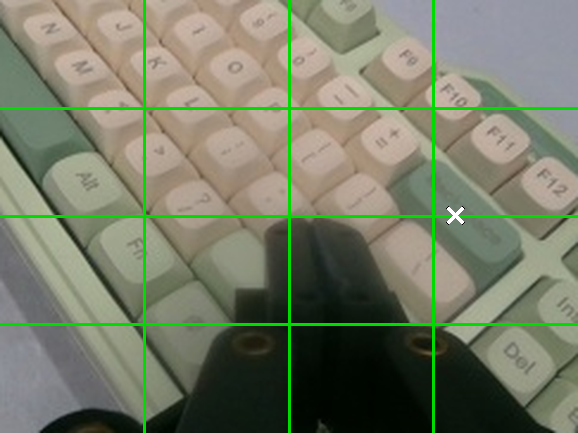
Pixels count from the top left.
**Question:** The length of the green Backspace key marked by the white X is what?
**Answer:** 36 millimetres

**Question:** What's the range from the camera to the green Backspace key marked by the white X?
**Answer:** 138 millimetres

